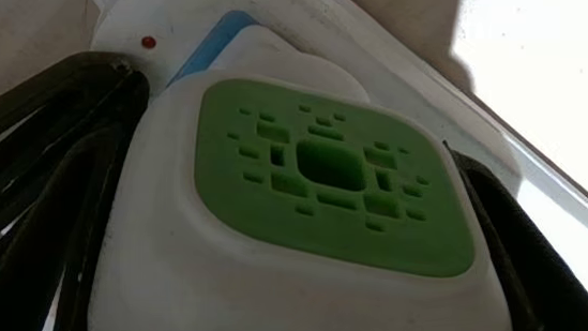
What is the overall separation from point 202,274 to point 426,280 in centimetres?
2.6

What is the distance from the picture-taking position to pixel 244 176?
0.276 feet

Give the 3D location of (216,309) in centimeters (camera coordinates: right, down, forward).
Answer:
(-0.8, 1.5, 7.3)

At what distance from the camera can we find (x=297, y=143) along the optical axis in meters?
0.091

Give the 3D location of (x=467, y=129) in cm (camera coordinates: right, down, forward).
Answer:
(4.3, -0.9, 17.9)

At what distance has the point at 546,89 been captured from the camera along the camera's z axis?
0.595 feet

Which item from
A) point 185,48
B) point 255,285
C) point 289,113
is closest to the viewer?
point 255,285

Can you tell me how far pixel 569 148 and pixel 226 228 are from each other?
138mm

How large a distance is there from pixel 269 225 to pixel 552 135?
12.9 centimetres

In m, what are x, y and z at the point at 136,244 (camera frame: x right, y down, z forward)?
(-0.018, 0.009, 0.078)

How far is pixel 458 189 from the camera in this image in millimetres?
96

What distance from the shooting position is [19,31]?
161 mm

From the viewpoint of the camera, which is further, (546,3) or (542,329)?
(546,3)

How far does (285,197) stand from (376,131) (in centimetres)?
2.1

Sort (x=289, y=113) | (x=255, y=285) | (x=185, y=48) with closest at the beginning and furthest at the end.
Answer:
(x=255, y=285)
(x=289, y=113)
(x=185, y=48)

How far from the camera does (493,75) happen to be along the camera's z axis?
179mm

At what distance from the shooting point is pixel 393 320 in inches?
3.04

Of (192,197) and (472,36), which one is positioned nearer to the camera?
(192,197)

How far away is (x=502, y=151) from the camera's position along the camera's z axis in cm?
18.6

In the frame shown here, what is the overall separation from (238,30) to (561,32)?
80 millimetres

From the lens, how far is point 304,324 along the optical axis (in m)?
0.075

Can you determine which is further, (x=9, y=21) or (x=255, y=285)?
(x=9, y=21)

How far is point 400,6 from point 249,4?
39mm
